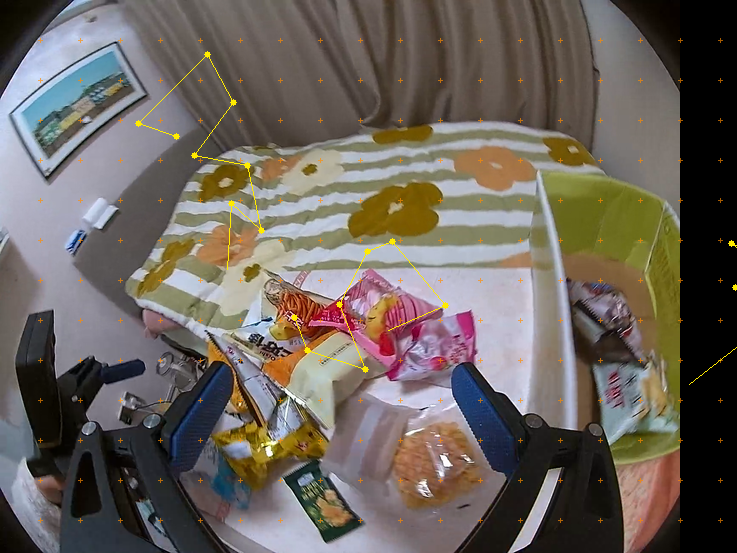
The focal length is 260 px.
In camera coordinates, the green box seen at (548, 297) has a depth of 7.5 inches.
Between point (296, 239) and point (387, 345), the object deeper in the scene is point (296, 239).
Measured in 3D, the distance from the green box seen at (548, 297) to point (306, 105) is 57.1 inches.
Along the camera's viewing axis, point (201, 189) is 43.0 inches out.
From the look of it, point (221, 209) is 38.7 inches from the camera.
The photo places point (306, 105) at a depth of 45.6 inches.
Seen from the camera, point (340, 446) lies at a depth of 9.1 inches.
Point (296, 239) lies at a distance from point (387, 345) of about 23.3 inches.
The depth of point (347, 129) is 48.6 inches.
